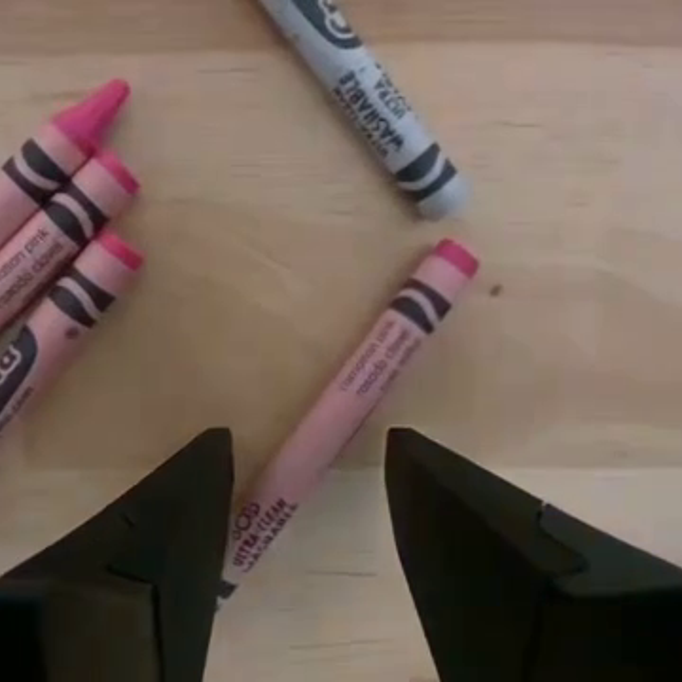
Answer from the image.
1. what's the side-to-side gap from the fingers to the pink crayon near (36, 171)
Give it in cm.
4 centimeters left to line up with the pink crayon near (36, 171).
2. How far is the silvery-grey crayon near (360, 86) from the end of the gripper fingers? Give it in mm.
Approximately 61 millimeters.
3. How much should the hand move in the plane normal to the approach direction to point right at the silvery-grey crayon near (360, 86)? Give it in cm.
In the gripper's frame, pointing the fingers straight at the silvery-grey crayon near (360, 86) calls for a shift of 1 centimeter right and 6 centimeters up.
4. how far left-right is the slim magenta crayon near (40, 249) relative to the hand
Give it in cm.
For the slim magenta crayon near (40, 249): 4 centimeters left.
